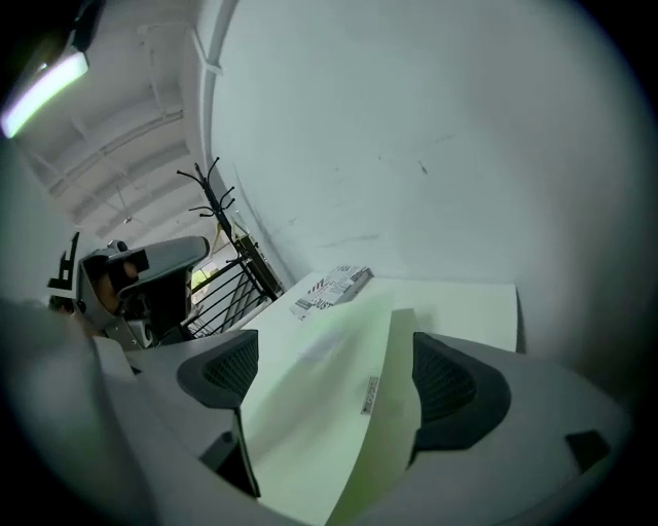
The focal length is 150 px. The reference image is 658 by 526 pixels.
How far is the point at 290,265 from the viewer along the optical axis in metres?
1.08

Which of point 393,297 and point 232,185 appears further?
point 232,185

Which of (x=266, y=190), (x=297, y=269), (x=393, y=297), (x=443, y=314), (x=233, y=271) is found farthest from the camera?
(x=233, y=271)

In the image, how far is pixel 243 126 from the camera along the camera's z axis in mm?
556

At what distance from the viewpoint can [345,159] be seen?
0.34 meters

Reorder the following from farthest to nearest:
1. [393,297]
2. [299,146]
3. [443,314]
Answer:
[299,146], [393,297], [443,314]

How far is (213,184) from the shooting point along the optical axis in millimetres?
1845

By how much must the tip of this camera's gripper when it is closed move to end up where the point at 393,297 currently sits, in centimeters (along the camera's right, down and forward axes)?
(16.4, 4.1, 25.3)

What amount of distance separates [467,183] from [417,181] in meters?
0.09

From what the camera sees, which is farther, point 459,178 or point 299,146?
point 299,146

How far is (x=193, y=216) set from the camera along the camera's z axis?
4.70 m

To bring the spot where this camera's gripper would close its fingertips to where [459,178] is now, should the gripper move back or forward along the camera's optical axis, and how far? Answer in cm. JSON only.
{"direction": "forward", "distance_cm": 9.5}

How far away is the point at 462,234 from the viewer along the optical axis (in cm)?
24.5

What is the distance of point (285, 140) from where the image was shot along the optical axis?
43.5cm

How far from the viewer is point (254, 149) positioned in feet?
1.95

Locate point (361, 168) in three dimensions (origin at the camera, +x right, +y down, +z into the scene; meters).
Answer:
(0.075, -0.208, 0.327)

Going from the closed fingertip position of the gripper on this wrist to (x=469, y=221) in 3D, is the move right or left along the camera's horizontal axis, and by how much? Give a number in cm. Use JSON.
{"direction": "right", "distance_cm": 26.3}

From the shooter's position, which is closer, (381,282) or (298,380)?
(298,380)

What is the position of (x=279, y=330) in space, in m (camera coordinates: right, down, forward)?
(-0.161, 0.231, 0.466)

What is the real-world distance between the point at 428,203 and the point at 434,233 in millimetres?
64

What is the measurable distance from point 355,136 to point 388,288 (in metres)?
0.38

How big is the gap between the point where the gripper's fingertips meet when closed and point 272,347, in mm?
385

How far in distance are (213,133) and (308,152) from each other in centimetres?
125.5

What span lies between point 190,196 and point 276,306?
235.65 inches

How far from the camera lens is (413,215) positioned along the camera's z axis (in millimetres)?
301

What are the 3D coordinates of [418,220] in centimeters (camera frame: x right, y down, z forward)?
(19.0, -8.2, 29.9)

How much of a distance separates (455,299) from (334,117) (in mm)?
478
